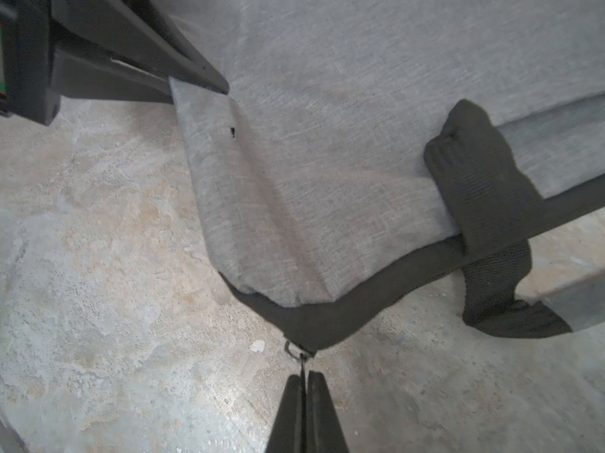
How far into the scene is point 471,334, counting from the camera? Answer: Maybe 139 mm.
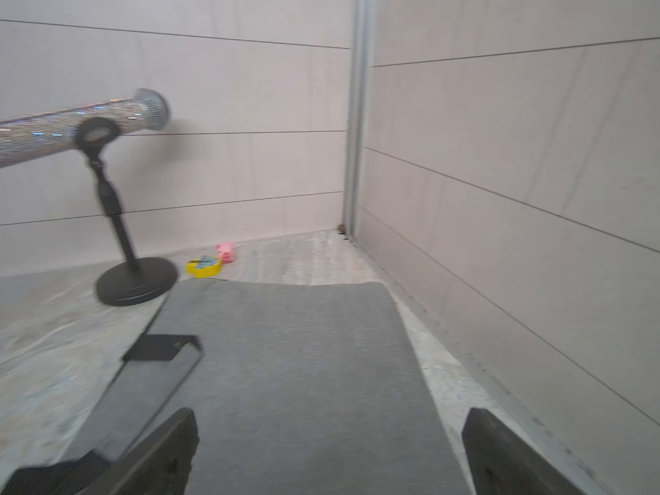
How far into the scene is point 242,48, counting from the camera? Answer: Maybe 481 mm.
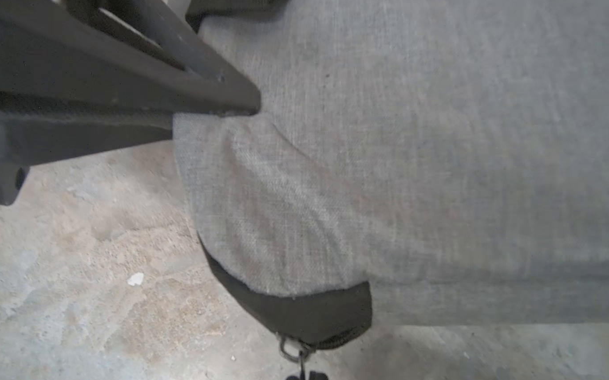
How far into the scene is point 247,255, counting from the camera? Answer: Maybe 100 mm.
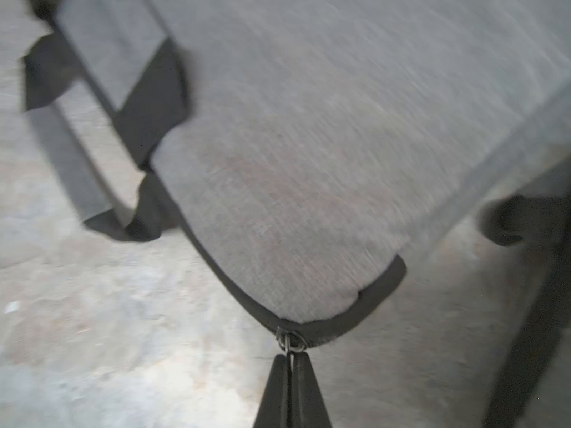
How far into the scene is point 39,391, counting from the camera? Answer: Maybe 154 mm.
